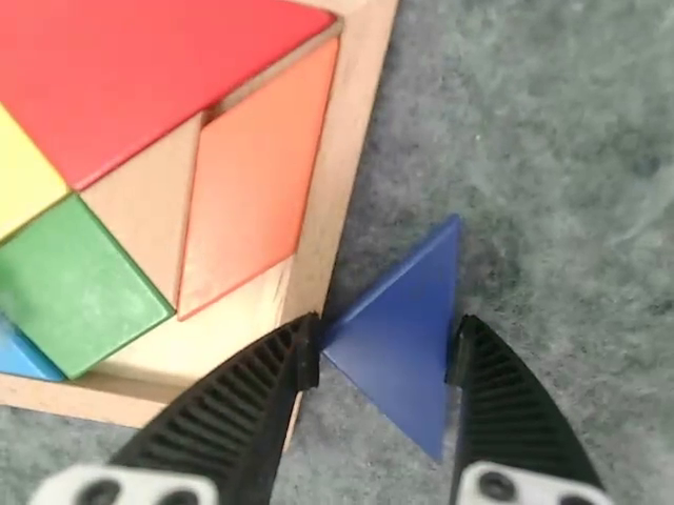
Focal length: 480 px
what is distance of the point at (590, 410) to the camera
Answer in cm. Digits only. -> 12.7
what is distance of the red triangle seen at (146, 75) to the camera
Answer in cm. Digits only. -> 10.4
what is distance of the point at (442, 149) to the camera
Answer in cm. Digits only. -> 10.9
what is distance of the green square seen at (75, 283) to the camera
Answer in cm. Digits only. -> 11.9
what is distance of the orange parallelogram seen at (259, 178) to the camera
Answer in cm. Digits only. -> 11.0
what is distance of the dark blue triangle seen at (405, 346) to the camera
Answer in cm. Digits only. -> 11.5
